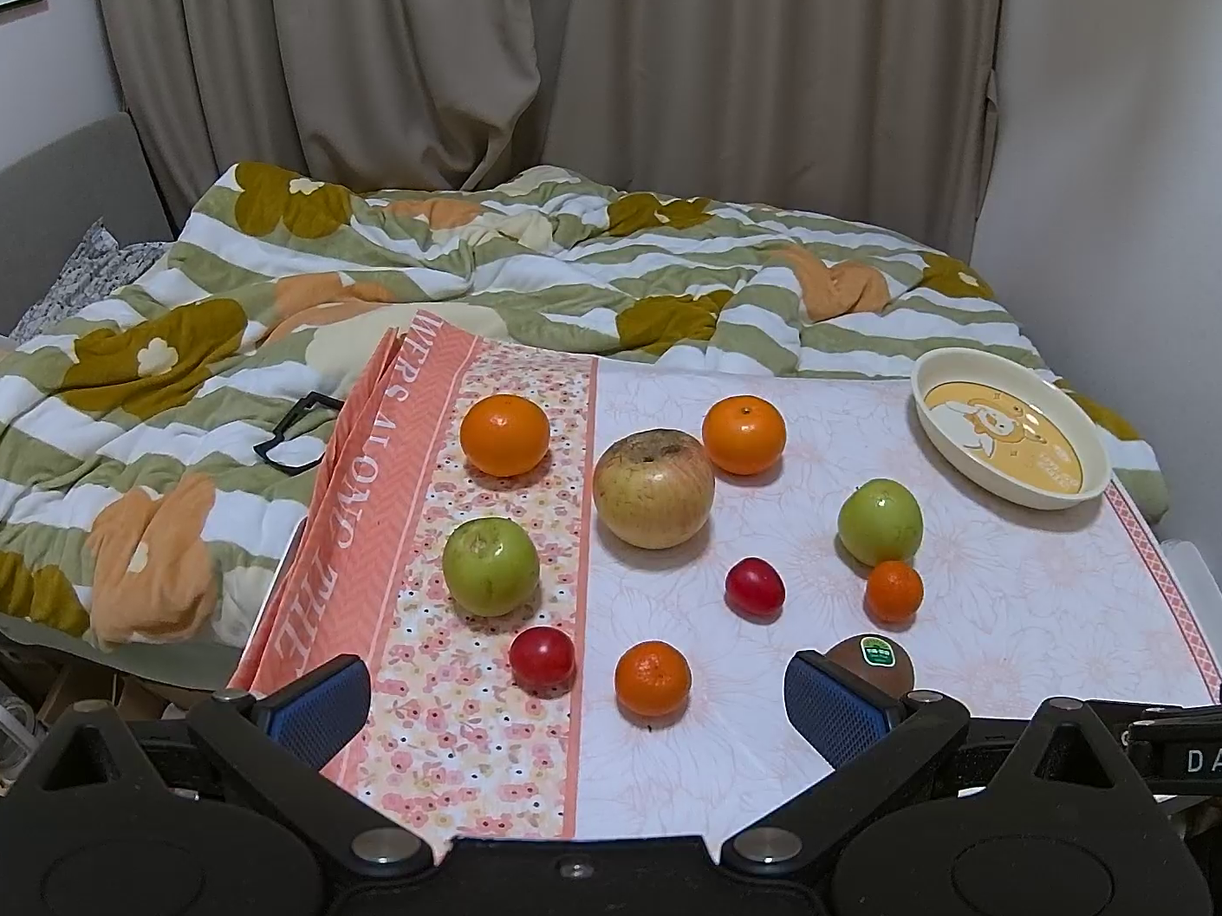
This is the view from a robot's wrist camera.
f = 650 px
How far does the camera sit from the small red tomato located at (752,582)?
Answer: about 34.9 centimeters
Give your best guess for how wide the tangerine located at (502,430) is.
Answer: about 5.9 centimeters
how wide would u say the small red tomato located at (752,582) is
Answer: about 3.4 centimeters
